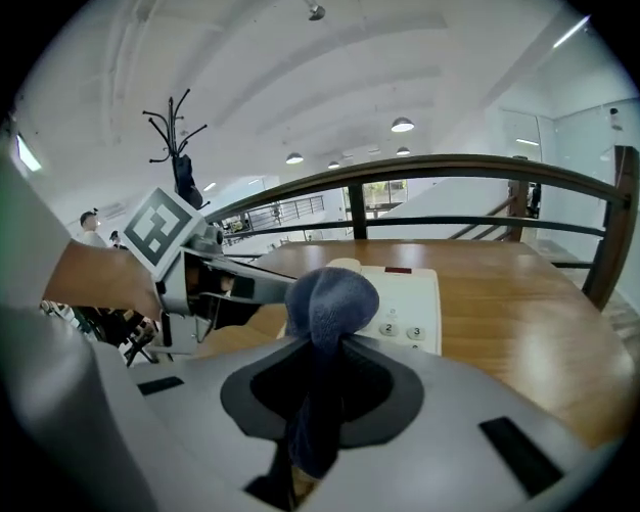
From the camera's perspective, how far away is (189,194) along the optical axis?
65.0 centimetres

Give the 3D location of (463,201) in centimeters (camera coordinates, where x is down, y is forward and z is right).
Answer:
(-79.1, 167.7, 206.1)

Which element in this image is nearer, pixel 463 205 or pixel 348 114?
pixel 463 205

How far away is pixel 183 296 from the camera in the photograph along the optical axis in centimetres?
11.8

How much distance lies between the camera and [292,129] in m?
4.701

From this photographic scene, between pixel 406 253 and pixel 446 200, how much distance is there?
224.6cm

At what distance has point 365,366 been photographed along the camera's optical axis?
0.073 m

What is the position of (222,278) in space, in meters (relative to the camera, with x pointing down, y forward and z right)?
(0.021, 0.135, -0.094)

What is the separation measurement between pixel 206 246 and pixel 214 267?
2.7 cm

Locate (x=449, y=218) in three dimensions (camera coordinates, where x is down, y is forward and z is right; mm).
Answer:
(-157, 512, 526)

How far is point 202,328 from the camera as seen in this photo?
0.136 m

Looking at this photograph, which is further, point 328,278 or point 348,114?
point 348,114

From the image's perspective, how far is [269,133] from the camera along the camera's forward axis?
4.724 m

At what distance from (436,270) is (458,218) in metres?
0.379

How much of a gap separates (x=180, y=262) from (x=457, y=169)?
0.758 m

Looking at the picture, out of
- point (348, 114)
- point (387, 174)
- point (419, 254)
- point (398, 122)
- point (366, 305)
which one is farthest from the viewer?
point (348, 114)

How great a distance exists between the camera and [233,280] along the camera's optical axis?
5.25 inches

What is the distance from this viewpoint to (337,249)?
0.573m

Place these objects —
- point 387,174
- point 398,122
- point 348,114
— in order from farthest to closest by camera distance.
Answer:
1. point 348,114
2. point 398,122
3. point 387,174

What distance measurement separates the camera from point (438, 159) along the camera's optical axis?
1.382 ft

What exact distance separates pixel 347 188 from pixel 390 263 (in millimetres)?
405
